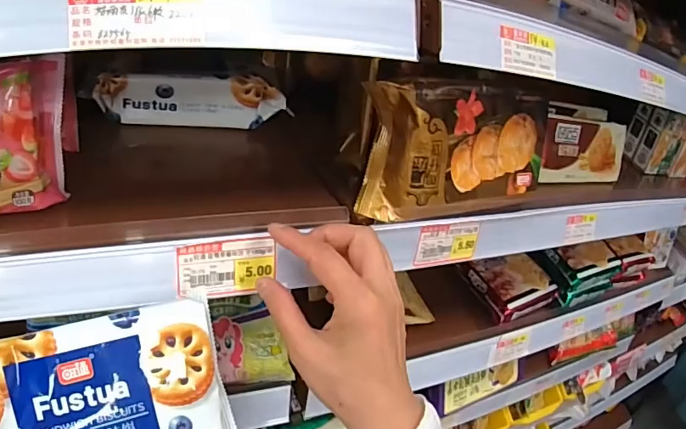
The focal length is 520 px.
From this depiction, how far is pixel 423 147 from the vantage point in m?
0.38

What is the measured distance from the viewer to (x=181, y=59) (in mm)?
444

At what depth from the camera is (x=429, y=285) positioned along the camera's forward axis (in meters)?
0.65

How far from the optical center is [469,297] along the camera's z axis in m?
0.66

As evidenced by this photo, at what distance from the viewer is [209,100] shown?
0.44 metres

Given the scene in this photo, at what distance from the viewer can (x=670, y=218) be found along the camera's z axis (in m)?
0.67

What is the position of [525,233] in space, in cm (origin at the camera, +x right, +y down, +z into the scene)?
(18.1, 1.5, 49.0)

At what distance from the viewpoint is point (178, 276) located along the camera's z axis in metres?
0.32

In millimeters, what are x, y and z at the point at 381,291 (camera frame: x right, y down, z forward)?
(24, 45, 312)

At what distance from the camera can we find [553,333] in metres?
0.71

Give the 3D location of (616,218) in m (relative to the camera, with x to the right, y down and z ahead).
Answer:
(0.348, -0.003, 0.586)

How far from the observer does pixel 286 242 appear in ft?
1.08
